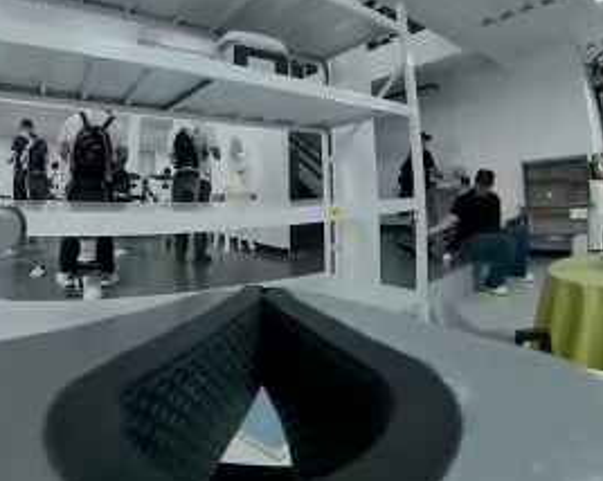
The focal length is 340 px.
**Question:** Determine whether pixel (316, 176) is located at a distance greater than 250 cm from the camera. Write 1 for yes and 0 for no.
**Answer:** 1

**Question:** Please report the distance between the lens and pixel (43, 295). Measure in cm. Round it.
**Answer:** Measured from the camera, pixel (43, 295) is 223 cm away.

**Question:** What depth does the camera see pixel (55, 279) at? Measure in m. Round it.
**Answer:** Pixel (55, 279) lies at roughly 2.58 m from the camera.

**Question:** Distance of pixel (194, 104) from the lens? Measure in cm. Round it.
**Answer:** Pixel (194, 104) is at a depth of 119 cm.

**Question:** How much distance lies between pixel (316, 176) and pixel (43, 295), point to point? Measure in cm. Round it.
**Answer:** The 3D distance between pixel (316, 176) and pixel (43, 295) comes to 417 cm.

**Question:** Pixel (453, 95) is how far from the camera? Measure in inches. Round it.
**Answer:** Pixel (453, 95) sits 174 in from the camera.

